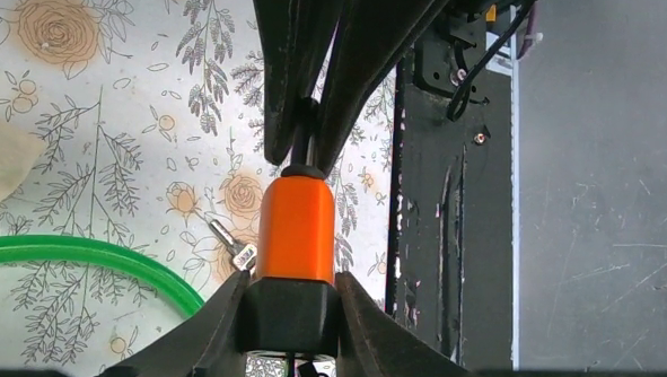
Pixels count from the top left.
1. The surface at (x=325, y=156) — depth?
The depth is 13.6 centimeters.
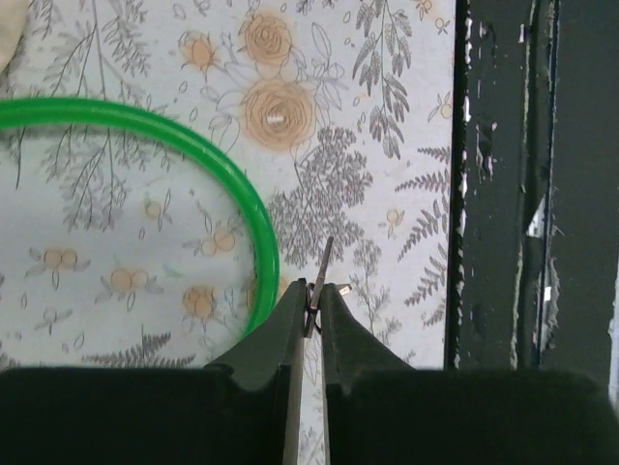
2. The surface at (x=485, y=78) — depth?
The depth is 25.6 centimeters.
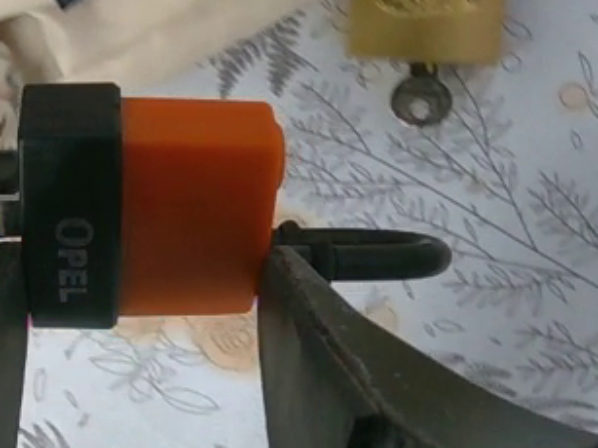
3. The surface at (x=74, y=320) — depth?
The depth is 14.2 centimeters.
